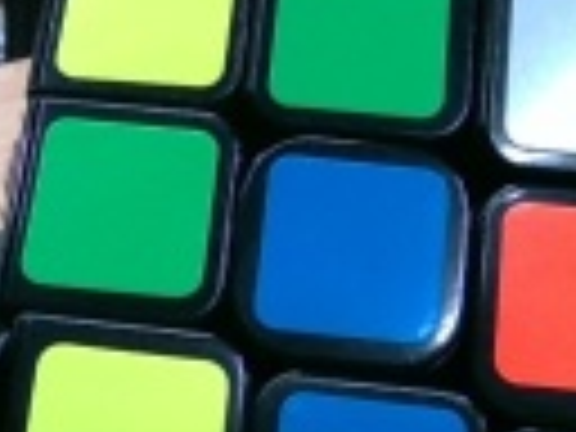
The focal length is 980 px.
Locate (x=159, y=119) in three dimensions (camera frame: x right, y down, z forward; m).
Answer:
(-0.012, -0.009, 0.094)

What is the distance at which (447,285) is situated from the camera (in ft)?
0.295

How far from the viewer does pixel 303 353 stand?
0.289 ft

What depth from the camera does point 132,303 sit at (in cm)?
8.9

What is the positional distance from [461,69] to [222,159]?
2.4cm

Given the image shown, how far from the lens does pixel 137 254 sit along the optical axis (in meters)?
0.090

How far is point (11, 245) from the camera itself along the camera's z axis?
9.0cm

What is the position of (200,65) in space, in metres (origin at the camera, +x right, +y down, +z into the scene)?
(-0.009, -0.015, 0.096)

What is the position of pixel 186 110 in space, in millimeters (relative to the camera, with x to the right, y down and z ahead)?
(-10, -10, 95)

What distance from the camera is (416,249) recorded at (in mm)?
91

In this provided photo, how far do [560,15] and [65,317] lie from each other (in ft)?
0.184

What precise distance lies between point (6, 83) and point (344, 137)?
21.00 inches

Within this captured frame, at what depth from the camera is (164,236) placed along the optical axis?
90 millimetres

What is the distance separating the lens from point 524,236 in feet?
0.301

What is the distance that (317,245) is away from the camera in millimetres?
91

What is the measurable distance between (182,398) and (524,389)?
0.030 m

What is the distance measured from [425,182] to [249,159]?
0.057 ft
